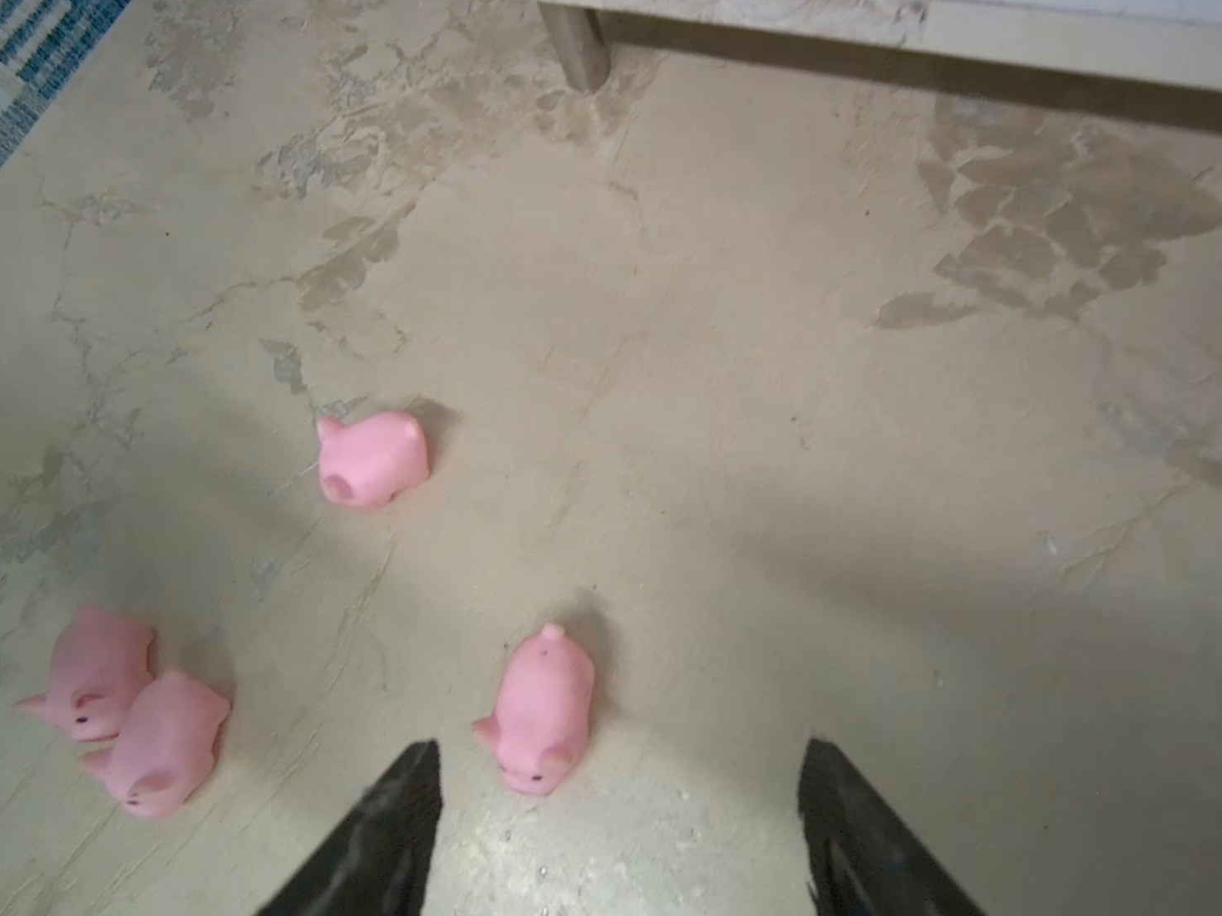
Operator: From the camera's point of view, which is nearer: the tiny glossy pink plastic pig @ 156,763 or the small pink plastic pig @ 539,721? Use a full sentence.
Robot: Of the tiny glossy pink plastic pig @ 156,763 and the small pink plastic pig @ 539,721, the lower depth value goes to the small pink plastic pig.
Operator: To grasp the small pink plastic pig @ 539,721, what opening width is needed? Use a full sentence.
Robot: From the image, the width of the small pink plastic pig @ 539,721 is estimated at 1.2 inches.
